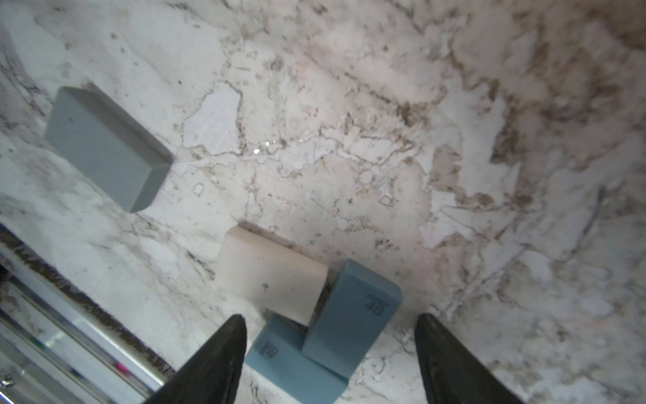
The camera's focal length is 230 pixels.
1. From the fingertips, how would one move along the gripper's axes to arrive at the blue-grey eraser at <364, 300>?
1.5 cm to the right / 1.5 cm up / 0.1 cm forward
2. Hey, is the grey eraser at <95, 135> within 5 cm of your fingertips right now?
No
